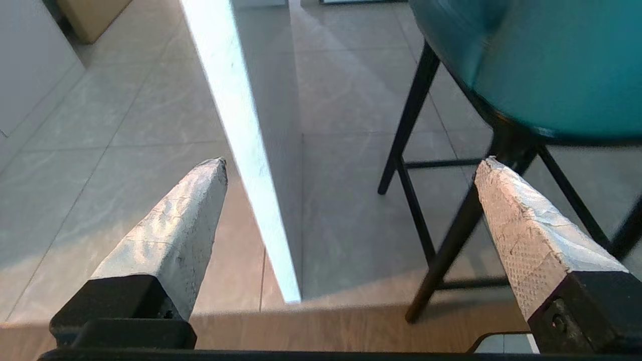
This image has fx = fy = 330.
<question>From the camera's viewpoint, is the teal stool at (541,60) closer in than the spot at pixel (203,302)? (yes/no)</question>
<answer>Yes</answer>
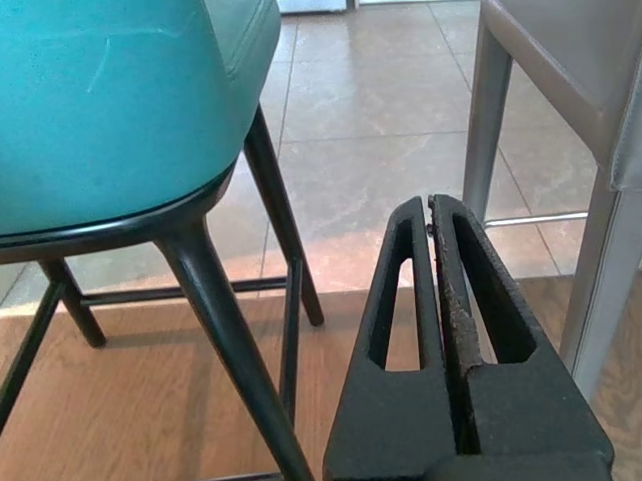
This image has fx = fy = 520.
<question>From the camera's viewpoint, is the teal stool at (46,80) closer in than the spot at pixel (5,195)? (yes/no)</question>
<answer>Yes</answer>
